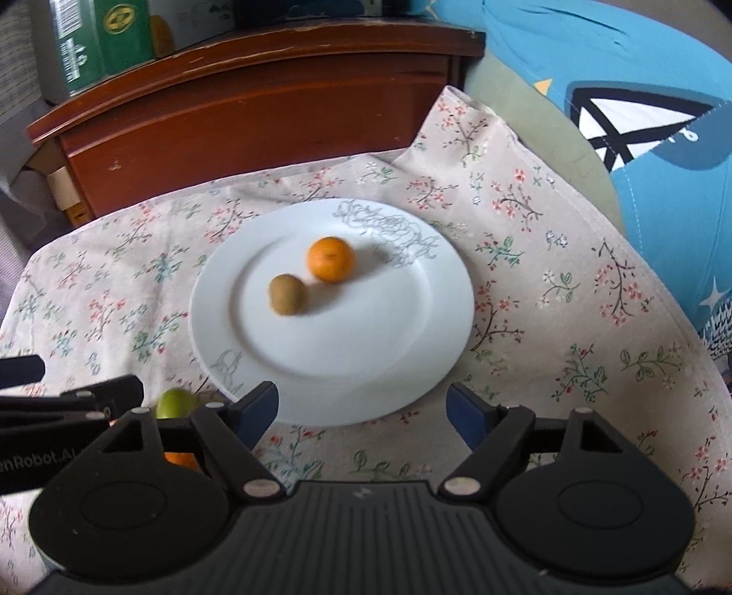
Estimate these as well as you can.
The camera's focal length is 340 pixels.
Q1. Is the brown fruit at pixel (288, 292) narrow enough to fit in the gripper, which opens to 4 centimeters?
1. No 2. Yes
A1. 2.

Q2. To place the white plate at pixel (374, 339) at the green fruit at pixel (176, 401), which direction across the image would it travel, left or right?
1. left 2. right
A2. 1.

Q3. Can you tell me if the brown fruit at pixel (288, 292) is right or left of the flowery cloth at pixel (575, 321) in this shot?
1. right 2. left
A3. 2.

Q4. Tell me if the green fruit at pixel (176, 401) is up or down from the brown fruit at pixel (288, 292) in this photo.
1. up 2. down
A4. 2.

